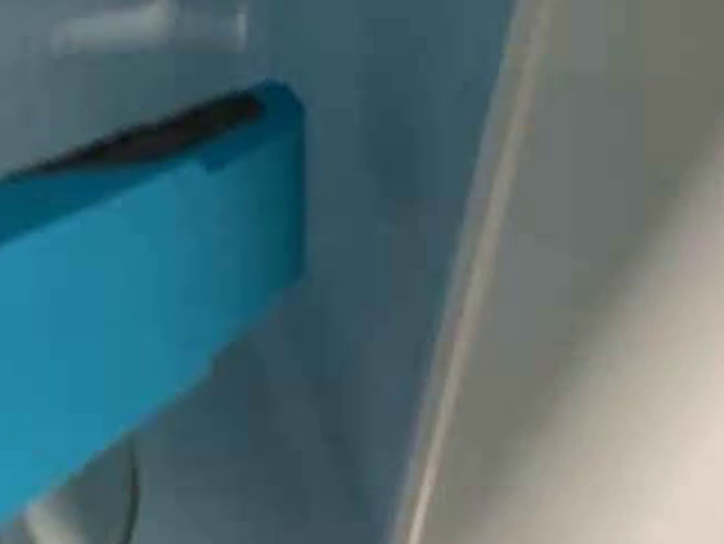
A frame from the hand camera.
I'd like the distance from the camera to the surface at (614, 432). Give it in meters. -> I'd say 0.126 metres.
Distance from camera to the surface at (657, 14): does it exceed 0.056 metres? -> yes
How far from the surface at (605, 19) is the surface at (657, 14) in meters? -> roughly 0.008 metres
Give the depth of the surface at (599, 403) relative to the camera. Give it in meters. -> Maybe 0.128 metres.
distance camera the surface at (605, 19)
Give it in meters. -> It's roughly 0.115 metres from the lens.
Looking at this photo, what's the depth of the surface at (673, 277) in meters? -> The surface at (673, 277) sits about 0.113 metres away.
